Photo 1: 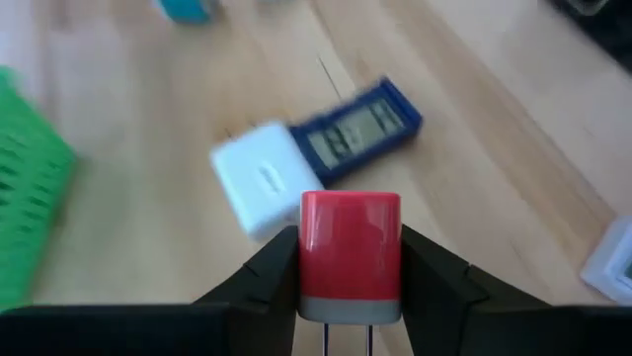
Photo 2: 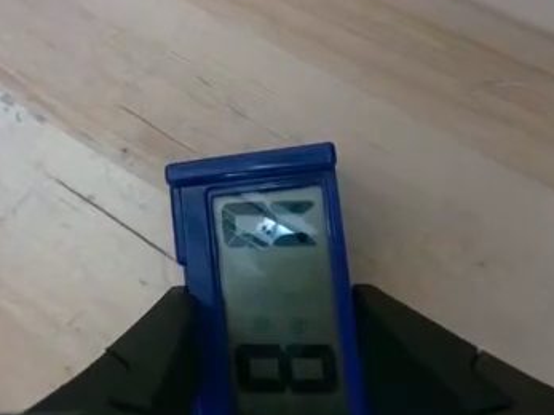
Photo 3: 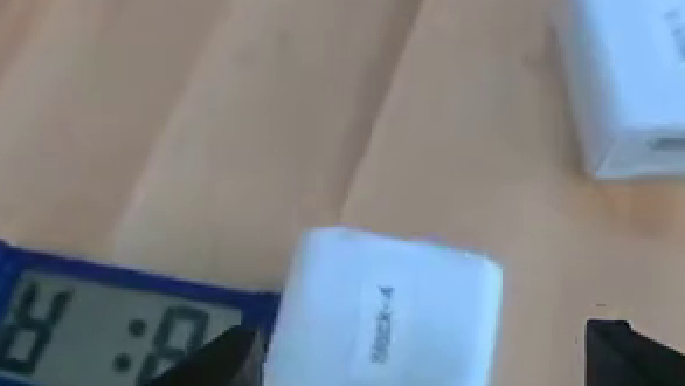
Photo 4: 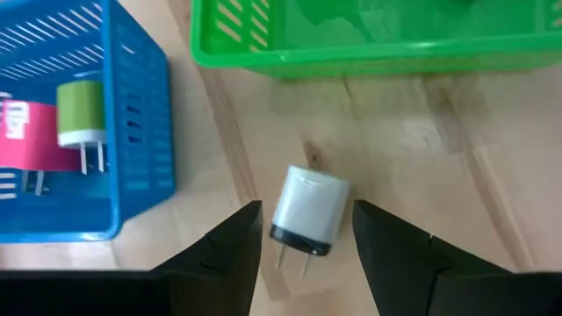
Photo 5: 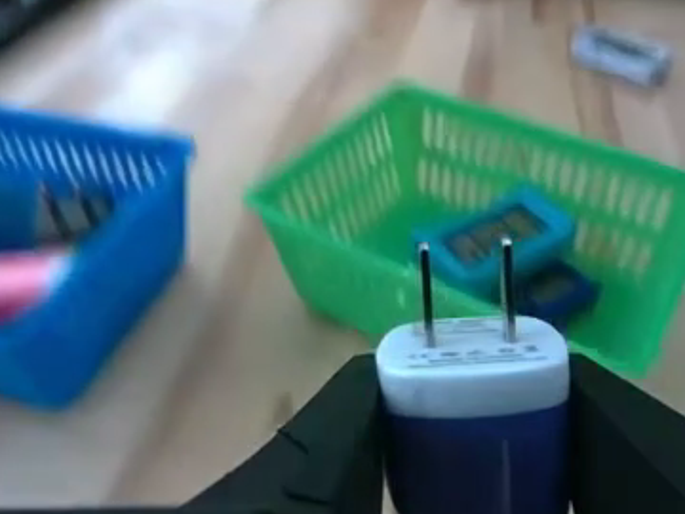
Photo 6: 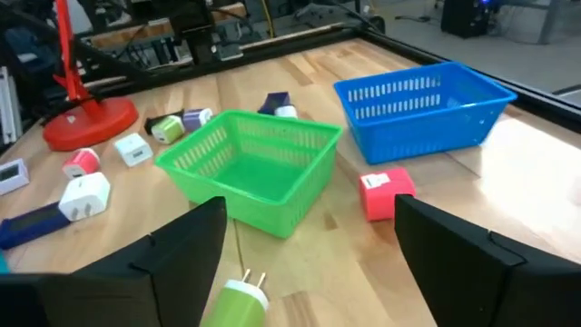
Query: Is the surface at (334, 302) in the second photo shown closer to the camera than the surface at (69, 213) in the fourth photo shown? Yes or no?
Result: yes
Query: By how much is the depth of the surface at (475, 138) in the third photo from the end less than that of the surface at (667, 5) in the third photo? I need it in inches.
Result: 1.5 inches
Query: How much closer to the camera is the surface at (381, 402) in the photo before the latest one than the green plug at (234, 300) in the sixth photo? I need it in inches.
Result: 3.9 inches
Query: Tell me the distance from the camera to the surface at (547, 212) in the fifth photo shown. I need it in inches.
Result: about 9.8 inches
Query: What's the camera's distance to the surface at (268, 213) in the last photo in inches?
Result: about 8.9 inches
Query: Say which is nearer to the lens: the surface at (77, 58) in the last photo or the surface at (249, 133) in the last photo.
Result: the surface at (249, 133) in the last photo
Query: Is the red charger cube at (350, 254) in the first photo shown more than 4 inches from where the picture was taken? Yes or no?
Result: no
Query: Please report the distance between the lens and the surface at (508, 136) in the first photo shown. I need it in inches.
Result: about 6.5 inches
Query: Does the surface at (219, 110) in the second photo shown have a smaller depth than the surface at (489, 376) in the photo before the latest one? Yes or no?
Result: no
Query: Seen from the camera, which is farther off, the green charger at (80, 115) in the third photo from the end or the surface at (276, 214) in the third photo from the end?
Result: the green charger at (80, 115) in the third photo from the end
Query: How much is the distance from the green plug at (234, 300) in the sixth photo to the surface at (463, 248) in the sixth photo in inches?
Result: about 6.0 inches
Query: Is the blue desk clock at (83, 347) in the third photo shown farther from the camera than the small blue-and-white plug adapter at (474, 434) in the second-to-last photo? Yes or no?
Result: yes
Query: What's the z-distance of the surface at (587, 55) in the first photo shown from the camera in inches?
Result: about 7.1 inches
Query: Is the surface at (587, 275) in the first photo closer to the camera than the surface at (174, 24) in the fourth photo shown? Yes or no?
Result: yes
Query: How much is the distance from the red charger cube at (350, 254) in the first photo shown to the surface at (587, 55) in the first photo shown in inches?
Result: about 7.8 inches
